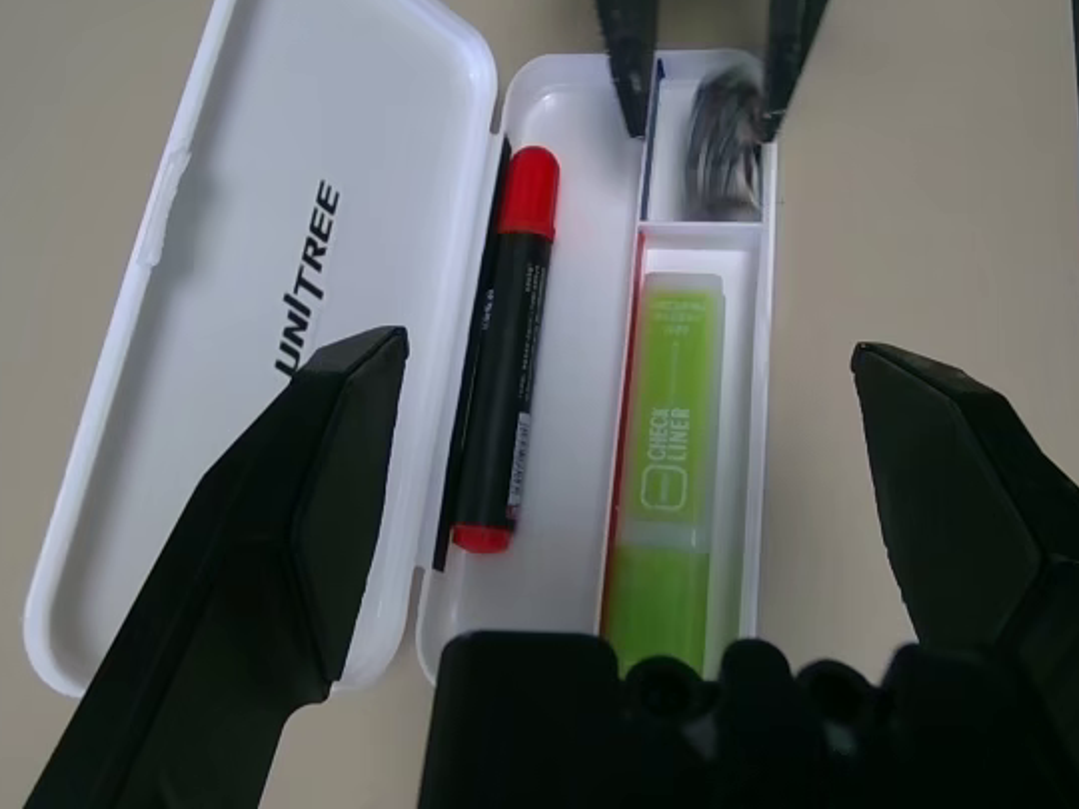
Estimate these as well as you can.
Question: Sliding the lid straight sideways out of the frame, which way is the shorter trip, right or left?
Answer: left

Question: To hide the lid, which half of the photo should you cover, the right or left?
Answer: left

